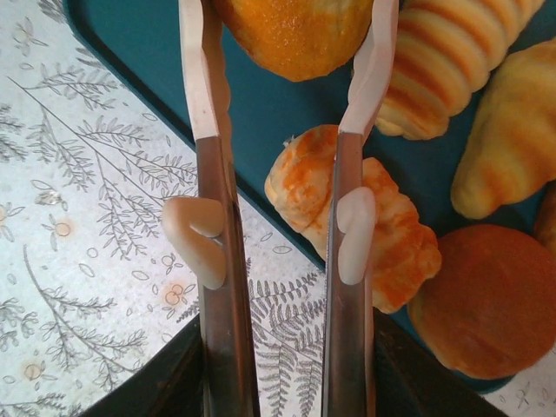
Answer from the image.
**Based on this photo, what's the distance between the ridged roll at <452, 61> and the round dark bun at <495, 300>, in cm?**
Around 13.5 cm, point to point.

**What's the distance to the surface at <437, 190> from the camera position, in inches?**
Depth: 8.9 in.

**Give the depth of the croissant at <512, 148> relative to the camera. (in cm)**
Roughly 19.7 cm from the viewpoint.

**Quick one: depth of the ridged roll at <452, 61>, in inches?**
Roughly 7.3 in.

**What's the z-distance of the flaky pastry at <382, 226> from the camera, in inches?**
Roughly 7.0 in from the viewpoint.

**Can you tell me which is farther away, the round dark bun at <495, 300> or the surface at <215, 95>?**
The round dark bun at <495, 300> is further away.

